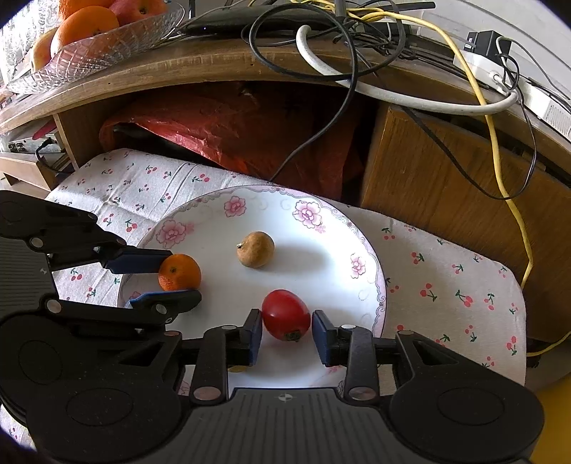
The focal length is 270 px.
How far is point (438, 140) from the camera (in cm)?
13.7
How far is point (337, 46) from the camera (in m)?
0.16
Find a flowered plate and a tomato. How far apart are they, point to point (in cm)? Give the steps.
Flowered plate: pixel (371, 271), depth ≈ 17.3 cm
Tomato: pixel (286, 314), depth ≈ 14.6 cm
Difference in the image plane ≈ 6.2 cm
Depth difference = 17.3 - 14.6 = 2.7 cm
Total distance = √(difference in the image plane² + depth difference²) = √(6.2² + 2.7²) = 6.8 cm
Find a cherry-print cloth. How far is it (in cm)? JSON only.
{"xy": [446, 271], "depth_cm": 19.7}
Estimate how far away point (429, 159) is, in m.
0.18
